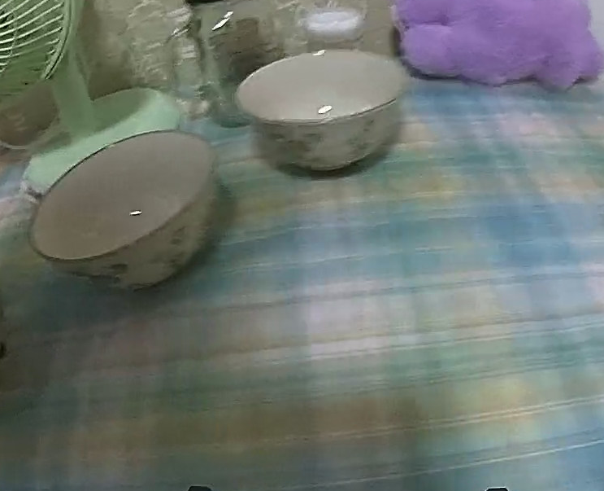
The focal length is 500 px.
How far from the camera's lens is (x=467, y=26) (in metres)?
0.456

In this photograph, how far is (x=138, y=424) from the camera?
0.250 metres

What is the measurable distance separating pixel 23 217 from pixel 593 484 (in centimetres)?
48.9

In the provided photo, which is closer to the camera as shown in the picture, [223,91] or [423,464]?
[423,464]

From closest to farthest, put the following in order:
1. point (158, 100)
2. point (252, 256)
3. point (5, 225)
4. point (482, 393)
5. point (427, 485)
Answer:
point (427, 485), point (482, 393), point (252, 256), point (5, 225), point (158, 100)

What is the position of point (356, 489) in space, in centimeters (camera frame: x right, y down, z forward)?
(2.4, 11.1, 20.9)

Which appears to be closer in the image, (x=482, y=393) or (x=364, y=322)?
(x=482, y=393)

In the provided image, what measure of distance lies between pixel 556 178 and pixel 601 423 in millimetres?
212

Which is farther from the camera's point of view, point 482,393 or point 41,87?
point 41,87

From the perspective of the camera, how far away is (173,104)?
0.506 metres

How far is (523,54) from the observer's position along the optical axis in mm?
451

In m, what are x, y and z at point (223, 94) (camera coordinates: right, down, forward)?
(-0.072, -0.139, 0.440)

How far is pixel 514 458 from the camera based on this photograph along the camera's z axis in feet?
0.680

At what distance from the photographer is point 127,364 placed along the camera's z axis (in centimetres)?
28.1

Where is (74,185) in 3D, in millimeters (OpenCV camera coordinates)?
(-158, -49, 325)

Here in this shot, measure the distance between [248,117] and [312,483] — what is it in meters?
0.241

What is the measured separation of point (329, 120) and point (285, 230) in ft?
0.267

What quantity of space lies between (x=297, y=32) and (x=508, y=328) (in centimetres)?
41.5

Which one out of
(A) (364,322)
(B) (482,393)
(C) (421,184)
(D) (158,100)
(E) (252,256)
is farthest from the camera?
(D) (158,100)

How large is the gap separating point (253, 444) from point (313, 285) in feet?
0.350

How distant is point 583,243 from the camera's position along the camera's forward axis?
306 millimetres

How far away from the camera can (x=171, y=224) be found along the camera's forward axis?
26.4 centimetres

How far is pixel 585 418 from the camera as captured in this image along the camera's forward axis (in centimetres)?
21.6
